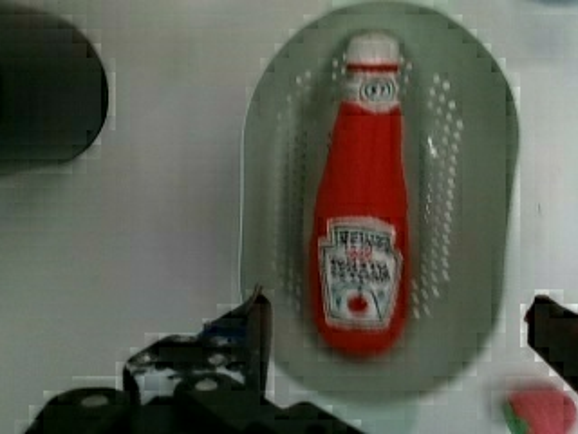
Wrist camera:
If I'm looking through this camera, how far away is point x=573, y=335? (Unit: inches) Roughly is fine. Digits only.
6
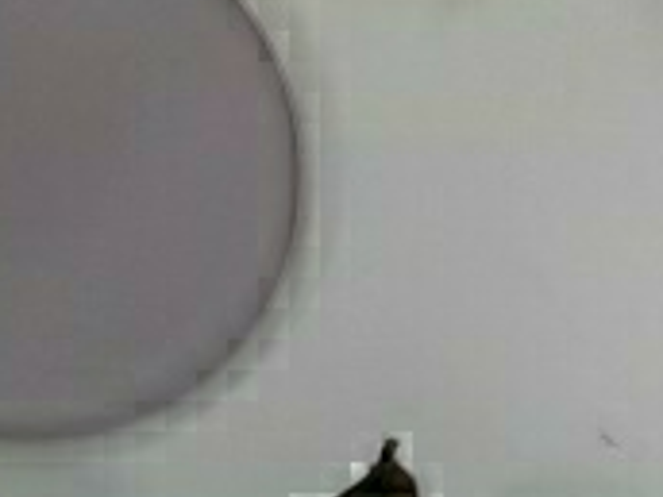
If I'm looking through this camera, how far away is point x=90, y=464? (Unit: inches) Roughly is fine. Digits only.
21
